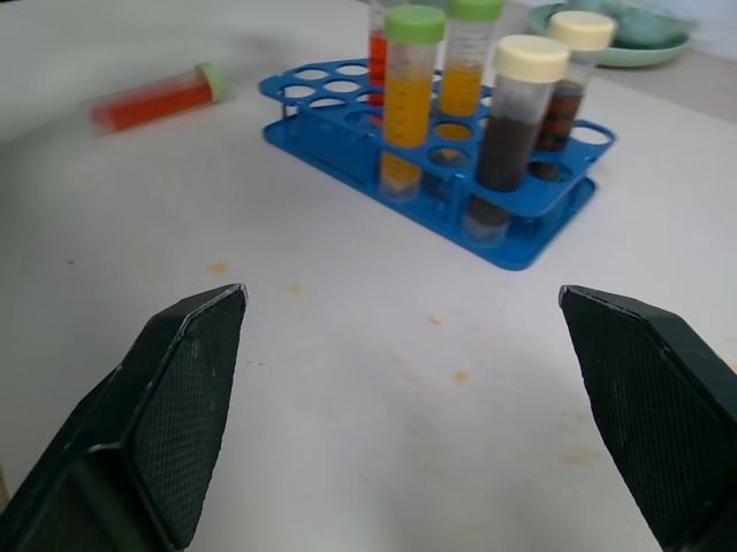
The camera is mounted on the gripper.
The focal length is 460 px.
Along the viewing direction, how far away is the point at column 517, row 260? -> 10.8 in
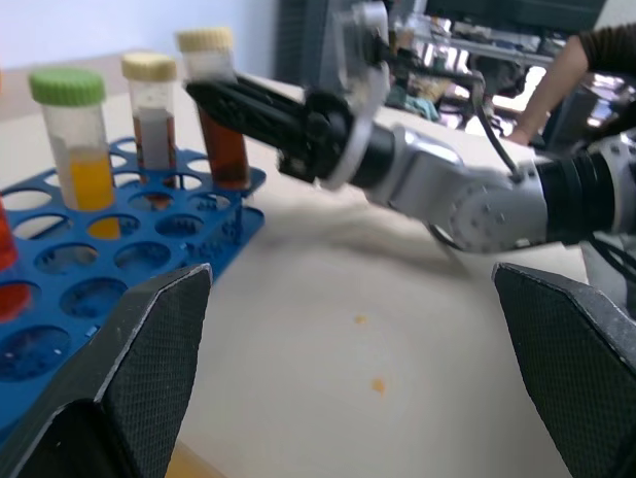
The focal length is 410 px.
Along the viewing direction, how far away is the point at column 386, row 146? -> 11.0 in
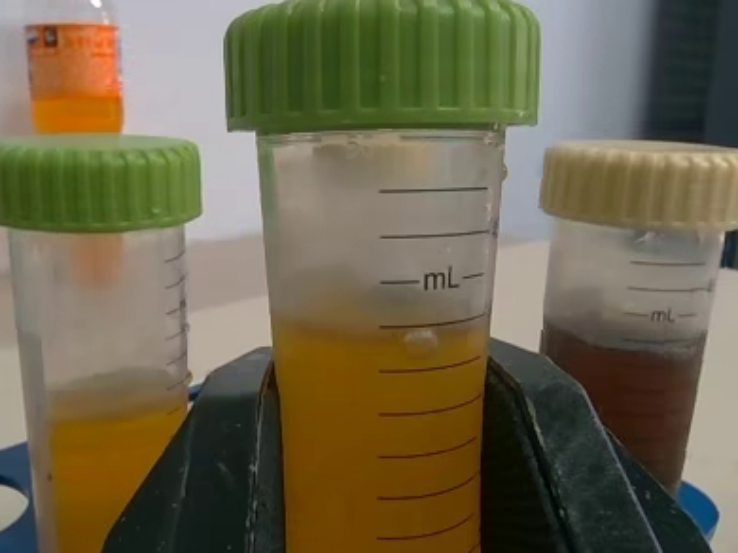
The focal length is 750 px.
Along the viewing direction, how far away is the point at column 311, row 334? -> 3.1 in
